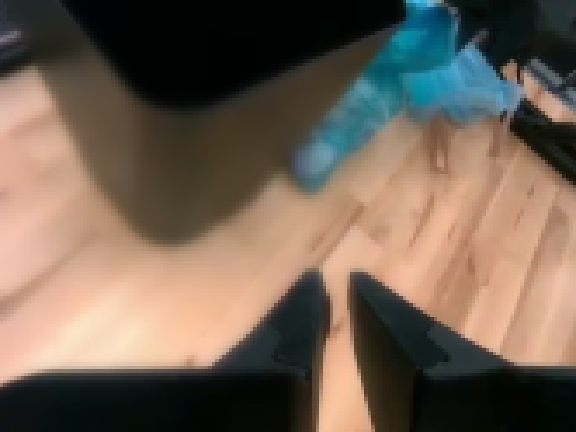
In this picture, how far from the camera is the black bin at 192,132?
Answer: 17.9 cm
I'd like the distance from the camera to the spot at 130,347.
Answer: 32.4 cm
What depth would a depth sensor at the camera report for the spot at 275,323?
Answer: 7.2 cm
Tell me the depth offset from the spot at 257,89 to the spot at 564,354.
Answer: 28.6 cm
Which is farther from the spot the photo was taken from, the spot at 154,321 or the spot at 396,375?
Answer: the spot at 154,321
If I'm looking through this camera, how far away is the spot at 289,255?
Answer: 40.6 cm
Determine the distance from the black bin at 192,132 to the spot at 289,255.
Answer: 24.4 cm
